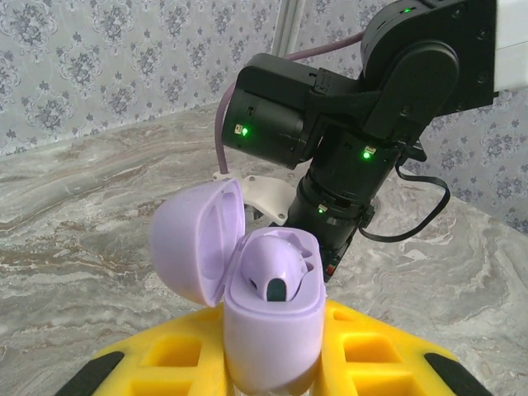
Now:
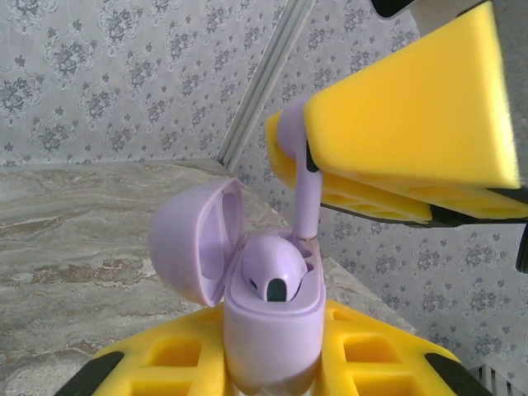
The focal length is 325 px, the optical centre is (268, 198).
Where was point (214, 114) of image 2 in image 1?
[252, 45]
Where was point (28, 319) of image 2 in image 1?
[144, 241]
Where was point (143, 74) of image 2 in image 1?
[177, 21]
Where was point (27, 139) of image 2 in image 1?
[101, 107]
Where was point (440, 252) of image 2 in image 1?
[512, 134]
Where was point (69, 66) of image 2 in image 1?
[115, 31]
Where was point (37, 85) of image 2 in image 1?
[95, 56]
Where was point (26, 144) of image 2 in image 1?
[101, 112]
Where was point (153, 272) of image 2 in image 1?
hidden
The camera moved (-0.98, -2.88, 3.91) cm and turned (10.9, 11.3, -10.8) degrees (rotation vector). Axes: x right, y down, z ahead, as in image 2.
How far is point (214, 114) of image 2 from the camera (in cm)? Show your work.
Match in image 1: (252, 45)
Lens distortion: small
With the camera's turn undone = (252, 45) rotated by (-10.9, -11.3, 10.8) degrees = (212, 107)
Shift in y = 107 - 114 = -7 px, too small to triangulate
Estimated depth ≈ 76.2 cm
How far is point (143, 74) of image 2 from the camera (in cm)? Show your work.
Match in image 1: (177, 21)
Lens distortion: small
With the camera's turn undone = (177, 21) rotated by (-10.9, -11.3, 10.8) degrees = (144, 67)
Shift in y = 67 - 74 = -7 px, too small to triangulate
Estimated depth ≈ 56.3 cm
